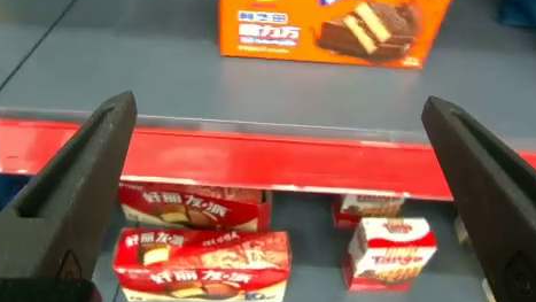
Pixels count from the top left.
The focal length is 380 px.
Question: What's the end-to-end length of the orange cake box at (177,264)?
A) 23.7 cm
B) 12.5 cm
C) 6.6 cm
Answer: A) 23.7 cm

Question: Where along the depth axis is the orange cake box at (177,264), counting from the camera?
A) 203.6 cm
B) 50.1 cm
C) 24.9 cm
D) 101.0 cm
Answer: B) 50.1 cm

